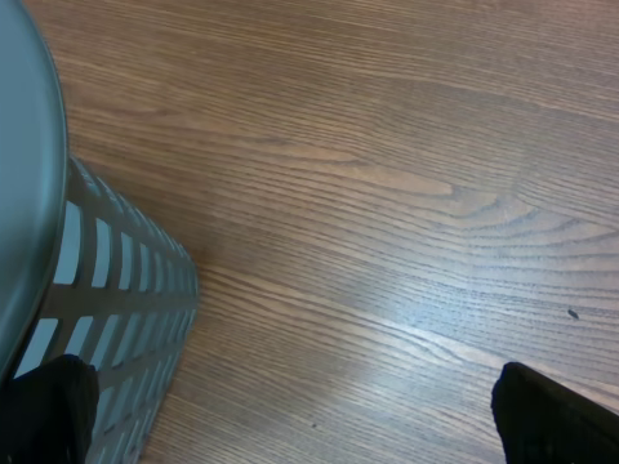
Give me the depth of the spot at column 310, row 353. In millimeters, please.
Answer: 340 millimeters.
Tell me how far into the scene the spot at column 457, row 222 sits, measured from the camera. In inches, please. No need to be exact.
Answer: 14 inches.
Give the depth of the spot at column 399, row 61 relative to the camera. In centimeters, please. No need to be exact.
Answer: 38 centimeters.
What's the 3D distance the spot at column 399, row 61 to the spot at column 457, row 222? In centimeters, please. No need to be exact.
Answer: 16 centimeters.
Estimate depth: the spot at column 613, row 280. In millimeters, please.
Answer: 338 millimeters.
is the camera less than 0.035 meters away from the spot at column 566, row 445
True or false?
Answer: False.
